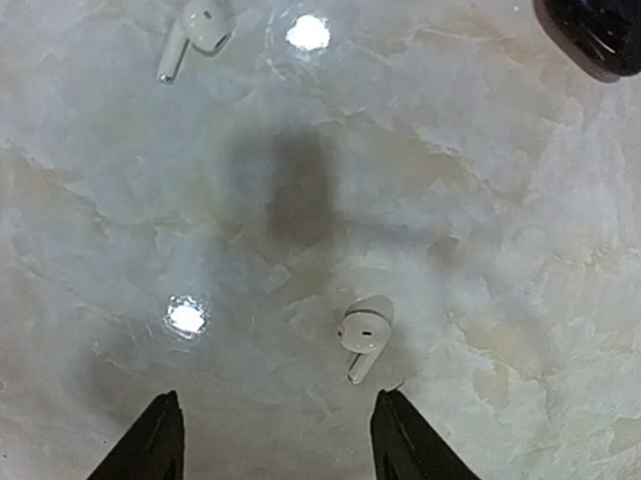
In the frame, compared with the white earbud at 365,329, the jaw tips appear lower.
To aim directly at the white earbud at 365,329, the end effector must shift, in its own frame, down.
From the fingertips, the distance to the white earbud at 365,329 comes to 8 centimetres.
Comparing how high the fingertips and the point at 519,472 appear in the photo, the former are higher.
